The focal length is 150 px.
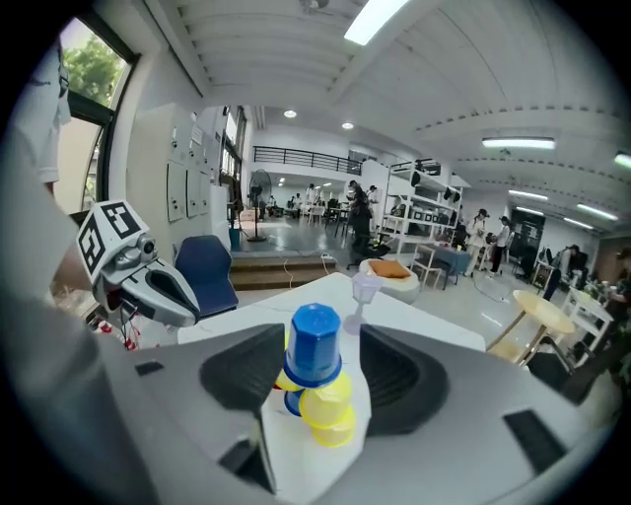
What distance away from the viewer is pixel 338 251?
10.031 ft

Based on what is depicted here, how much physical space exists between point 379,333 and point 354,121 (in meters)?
3.187

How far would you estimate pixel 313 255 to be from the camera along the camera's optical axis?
259.1 centimetres

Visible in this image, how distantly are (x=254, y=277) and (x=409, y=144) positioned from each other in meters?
4.033

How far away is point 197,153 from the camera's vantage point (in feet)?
3.436

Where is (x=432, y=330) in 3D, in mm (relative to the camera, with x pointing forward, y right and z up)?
(390, 369, -261)

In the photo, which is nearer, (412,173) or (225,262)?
(225,262)

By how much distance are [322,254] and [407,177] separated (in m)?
2.230

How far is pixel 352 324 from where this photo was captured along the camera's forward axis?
40.8cm

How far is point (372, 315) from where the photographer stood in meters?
0.476

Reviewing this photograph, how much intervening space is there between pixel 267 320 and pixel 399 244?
2.569 metres

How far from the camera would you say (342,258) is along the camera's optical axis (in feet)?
9.037

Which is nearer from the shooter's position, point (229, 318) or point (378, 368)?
point (378, 368)

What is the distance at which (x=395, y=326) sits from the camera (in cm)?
41.8

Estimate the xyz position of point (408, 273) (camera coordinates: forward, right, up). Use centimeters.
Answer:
(197.2, 128.0, -31.8)

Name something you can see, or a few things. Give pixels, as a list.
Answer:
- yellow cups (330, 413)
- blue cup (316, 356)

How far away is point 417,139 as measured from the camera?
247.3 cm

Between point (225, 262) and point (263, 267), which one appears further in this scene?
point (263, 267)
